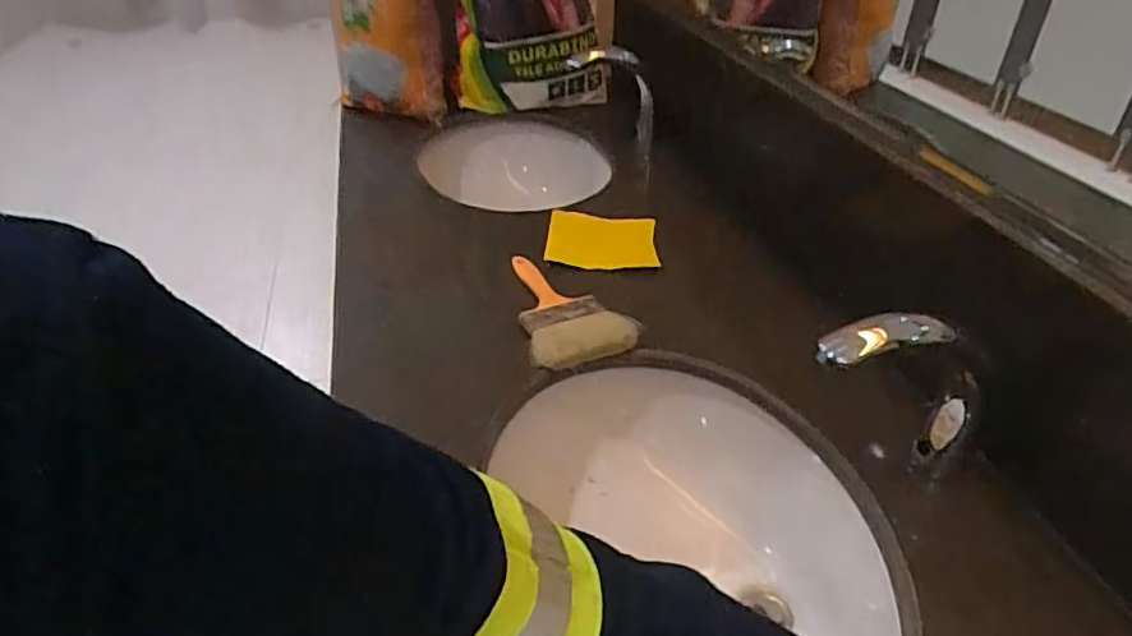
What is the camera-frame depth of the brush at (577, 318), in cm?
84.5
